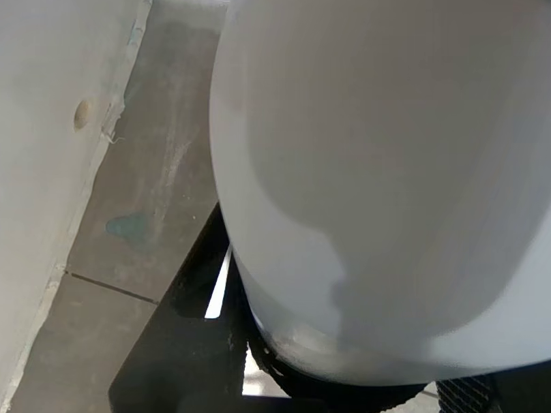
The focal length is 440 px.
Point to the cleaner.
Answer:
(404, 174)

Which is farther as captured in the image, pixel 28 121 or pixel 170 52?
pixel 170 52

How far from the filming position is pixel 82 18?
8.71 inches

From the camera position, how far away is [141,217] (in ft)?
0.89

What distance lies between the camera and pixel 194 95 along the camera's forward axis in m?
0.27

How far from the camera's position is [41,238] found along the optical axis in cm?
24.9

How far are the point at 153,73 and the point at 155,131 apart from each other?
3.6cm

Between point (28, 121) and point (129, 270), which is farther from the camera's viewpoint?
point (129, 270)

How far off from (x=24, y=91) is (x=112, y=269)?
0.379ft

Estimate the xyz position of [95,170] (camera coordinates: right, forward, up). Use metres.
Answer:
(-0.110, 0.272, 0.022)

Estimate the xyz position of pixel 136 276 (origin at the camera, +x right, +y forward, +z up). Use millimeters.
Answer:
(-85, 270, -43)

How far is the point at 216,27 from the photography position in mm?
274

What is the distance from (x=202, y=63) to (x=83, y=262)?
143 millimetres

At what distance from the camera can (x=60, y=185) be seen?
24.8 cm

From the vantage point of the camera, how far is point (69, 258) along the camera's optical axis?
0.894ft

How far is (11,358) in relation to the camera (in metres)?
0.26

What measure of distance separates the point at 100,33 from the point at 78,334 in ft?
0.58
